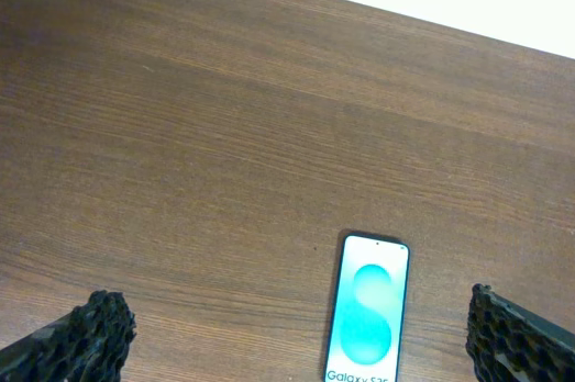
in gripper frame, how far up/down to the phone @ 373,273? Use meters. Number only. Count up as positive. -0.185
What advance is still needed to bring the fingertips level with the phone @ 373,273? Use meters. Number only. 0.235
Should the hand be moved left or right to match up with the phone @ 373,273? right
